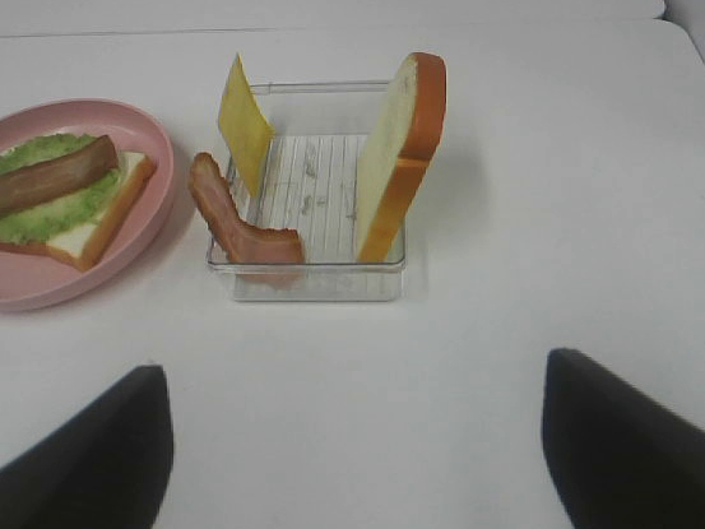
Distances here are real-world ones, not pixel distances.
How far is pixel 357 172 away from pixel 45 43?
373 mm

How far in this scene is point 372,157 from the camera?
0.45m

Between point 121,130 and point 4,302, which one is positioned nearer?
point 4,302

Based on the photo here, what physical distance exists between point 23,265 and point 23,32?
0.32 meters

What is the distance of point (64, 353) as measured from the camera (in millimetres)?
434

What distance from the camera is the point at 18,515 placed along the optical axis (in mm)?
72

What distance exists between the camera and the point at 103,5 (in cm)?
67.9

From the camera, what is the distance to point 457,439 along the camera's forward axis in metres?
0.39

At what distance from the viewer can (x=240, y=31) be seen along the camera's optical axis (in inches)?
25.29

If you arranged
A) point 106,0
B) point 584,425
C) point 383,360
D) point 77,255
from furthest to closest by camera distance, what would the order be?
1. point 106,0
2. point 77,255
3. point 383,360
4. point 584,425

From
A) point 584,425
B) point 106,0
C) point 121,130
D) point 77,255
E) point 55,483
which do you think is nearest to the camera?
point 55,483

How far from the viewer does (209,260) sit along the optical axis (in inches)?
16.33

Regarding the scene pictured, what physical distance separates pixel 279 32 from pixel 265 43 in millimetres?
22

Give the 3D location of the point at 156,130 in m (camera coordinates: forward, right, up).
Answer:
(0.520, -0.161, 0.110)

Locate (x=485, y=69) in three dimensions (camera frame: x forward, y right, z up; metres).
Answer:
(0.587, 0.123, 0.181)

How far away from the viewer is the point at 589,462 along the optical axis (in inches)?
4.06

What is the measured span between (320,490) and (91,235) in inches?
9.65

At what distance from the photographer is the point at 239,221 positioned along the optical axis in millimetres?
441

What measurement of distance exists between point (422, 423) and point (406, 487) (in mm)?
39

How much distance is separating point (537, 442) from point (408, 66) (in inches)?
9.68

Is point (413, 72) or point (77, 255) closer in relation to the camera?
point (413, 72)

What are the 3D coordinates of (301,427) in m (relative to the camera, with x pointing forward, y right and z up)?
(0.395, -0.031, -0.099)

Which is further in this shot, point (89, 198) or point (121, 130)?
point (121, 130)
